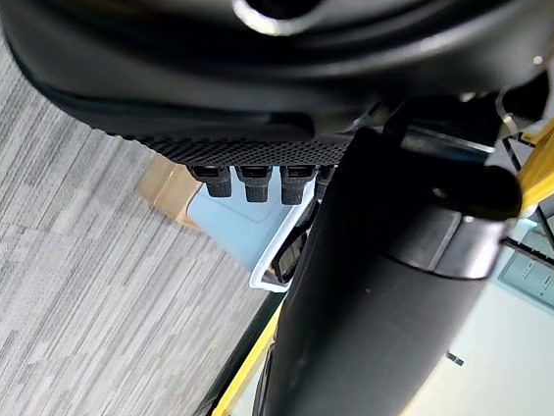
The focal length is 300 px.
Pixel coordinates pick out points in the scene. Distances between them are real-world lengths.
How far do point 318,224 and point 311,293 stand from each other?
0.048 ft

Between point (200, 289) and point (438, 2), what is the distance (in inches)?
61.74

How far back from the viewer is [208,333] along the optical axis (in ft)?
6.021

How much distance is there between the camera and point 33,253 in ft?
2.414

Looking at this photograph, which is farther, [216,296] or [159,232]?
[216,296]

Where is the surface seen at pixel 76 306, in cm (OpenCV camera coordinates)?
(-63.6, 31.3, 91.7)

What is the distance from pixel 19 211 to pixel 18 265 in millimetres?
151

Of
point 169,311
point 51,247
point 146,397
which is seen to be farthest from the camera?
point 146,397

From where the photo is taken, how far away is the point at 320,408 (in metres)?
0.065

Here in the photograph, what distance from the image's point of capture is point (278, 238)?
2.363 feet

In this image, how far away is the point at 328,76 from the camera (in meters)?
0.050

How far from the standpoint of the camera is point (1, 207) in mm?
635

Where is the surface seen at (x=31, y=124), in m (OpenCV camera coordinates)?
(-0.509, -0.173, 0.616)

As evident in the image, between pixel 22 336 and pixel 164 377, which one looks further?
pixel 164 377

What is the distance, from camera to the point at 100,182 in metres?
0.796

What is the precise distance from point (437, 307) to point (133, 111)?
0.070 m

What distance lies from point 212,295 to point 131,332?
0.490m

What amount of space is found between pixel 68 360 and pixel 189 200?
73.4 cm

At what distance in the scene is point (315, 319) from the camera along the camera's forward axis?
0.060 meters

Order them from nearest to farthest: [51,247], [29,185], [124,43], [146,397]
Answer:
[124,43]
[29,185]
[51,247]
[146,397]

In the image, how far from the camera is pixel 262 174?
0.136 metres

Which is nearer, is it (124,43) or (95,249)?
(124,43)

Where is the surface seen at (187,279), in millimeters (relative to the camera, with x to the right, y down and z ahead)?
(-418, 331, 1353)
